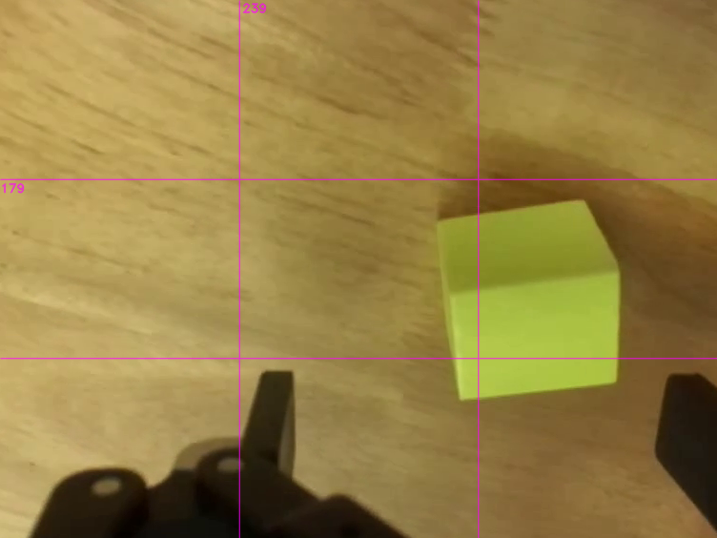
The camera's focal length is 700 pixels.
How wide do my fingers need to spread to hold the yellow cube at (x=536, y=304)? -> Roughly 0.035 m.
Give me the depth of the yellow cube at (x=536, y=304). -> Roughly 0.140 m.
